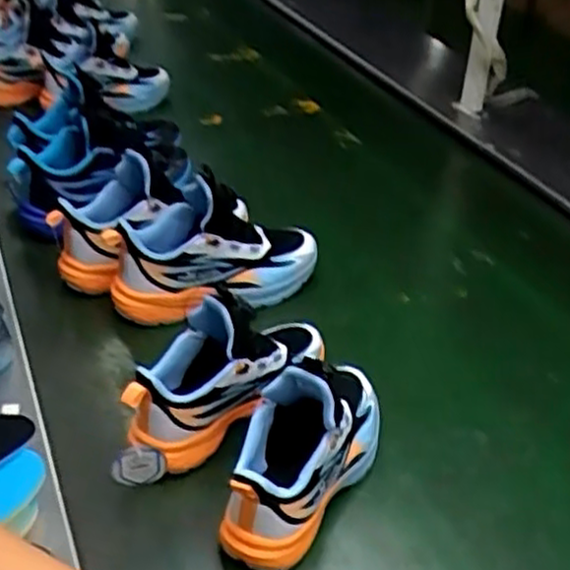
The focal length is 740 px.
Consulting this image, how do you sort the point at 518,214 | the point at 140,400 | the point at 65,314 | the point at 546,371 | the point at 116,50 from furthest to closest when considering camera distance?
the point at 116,50 → the point at 518,214 → the point at 65,314 → the point at 546,371 → the point at 140,400

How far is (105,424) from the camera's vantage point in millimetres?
744

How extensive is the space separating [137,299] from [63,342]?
106 mm

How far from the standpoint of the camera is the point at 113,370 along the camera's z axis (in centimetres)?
81.2

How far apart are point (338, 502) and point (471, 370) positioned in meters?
0.241

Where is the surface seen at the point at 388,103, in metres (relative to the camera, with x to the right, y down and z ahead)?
(0.193, -0.338, 1.384)

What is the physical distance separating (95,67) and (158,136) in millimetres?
238

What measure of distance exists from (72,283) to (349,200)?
56.4 cm

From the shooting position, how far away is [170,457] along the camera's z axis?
663mm

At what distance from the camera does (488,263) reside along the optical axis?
38.04 inches

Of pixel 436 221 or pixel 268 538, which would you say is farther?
pixel 436 221

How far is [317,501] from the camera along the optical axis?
0.601 meters

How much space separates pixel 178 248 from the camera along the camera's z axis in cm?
82.0

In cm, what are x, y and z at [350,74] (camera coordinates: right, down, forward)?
(12.8, -40.6, 143.5)

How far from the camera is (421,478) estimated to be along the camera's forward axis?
697mm

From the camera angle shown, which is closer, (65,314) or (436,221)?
(65,314)

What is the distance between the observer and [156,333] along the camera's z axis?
32.81 inches

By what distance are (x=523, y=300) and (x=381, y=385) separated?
248 mm

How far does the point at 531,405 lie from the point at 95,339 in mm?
487

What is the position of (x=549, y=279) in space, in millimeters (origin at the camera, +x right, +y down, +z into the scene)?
(345, -8, 951)

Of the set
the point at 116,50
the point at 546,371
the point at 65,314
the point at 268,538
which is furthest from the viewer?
the point at 116,50

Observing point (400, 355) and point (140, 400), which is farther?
point (400, 355)

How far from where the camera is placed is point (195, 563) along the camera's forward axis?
0.623m
